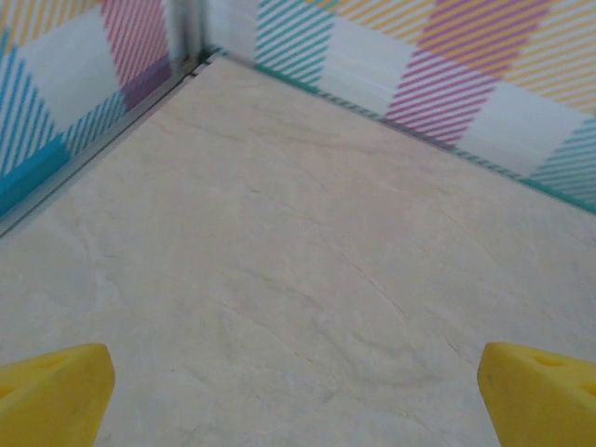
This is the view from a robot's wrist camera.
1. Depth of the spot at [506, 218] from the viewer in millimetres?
356 mm
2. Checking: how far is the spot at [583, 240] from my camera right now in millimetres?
355 mm
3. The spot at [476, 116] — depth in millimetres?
383 mm
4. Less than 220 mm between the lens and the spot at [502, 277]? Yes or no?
no
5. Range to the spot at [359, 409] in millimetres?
241 mm
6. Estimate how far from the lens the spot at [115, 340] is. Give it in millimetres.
242 mm
